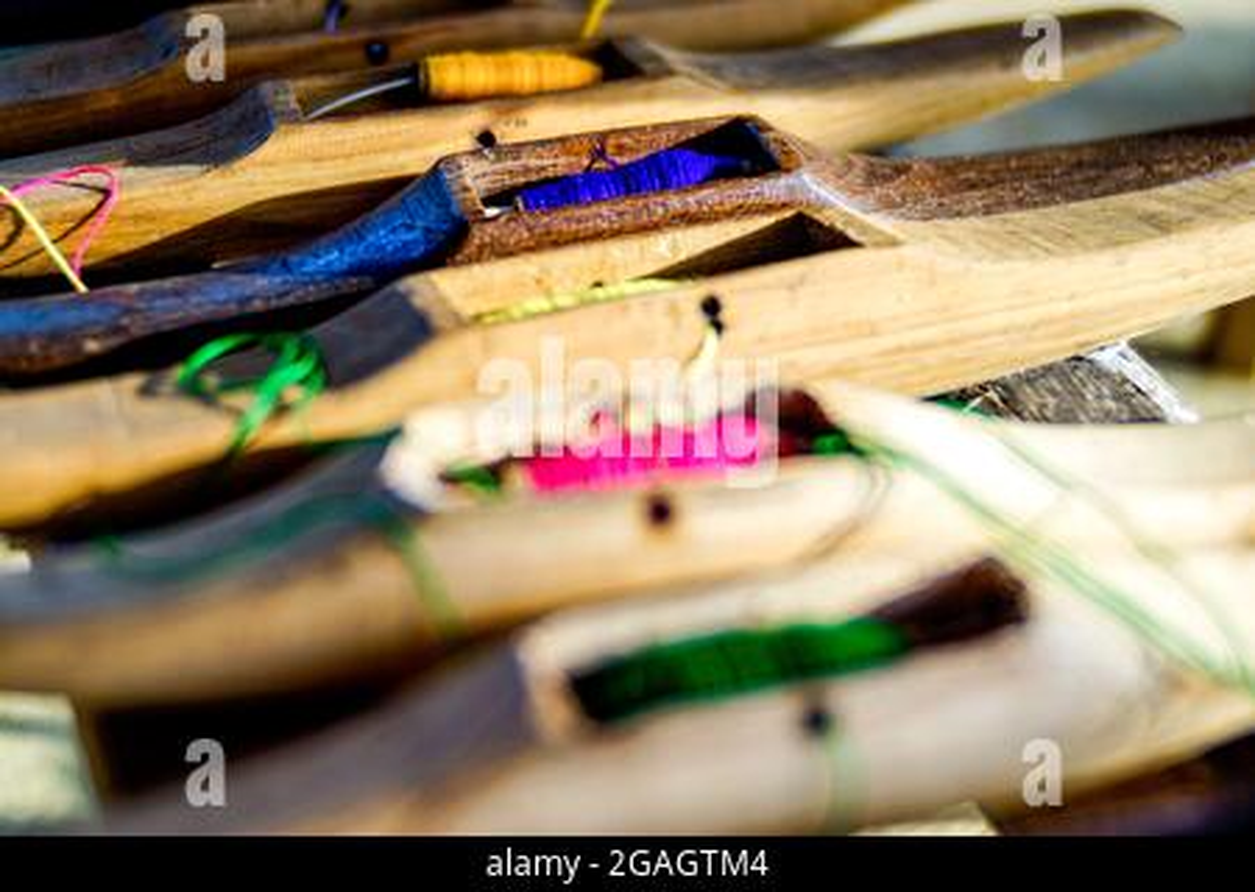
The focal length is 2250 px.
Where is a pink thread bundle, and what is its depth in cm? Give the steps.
Pixel: (653, 455)
Edge pixels: (525, 475), (773, 436)
Size in pixels = √((773 − 525)² + (475 − 436)²) = 251 px
Real size ≈ 6.1 cm
Depth = focal length × real size ÷ size in pixels = 2250 × 6.1 ÷ 251 = 54.7 cm
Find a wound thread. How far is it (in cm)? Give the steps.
Pixel: (734, 664)
Edge pixels: (575, 695), (904, 636)
Size in pixels = √((904 − 575)² + (695 − 636)²) = 334 px
Real size ≈ 7.3 cm
Depth = focal length × real size ÷ size in pixels = 2250 × 7.3 ÷ 334 = 49.2 cm
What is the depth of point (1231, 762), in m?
0.535
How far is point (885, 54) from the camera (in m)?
0.806
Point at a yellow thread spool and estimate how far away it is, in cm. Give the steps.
Pixel: (503, 73)
Edge pixels: (425, 79), (601, 71)
Size in pixels = √((601 − 425)² + (79 − 71)²) = 176 px
Real size ≈ 5.6 cm
Depth = focal length × real size ÷ size in pixels = 2250 × 5.6 ÷ 176 = 71.6 cm
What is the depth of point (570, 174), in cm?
64.5
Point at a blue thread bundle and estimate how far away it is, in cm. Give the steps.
Pixel: (631, 179)
Edge pixels: (520, 202), (740, 160)
Size in pixels = √((740 − 520)² + (202 − 160)²) = 224 px
Real size ≈ 6.4 cm
Depth = focal length × real size ÷ size in pixels = 2250 × 6.4 ÷ 224 = 64.3 cm
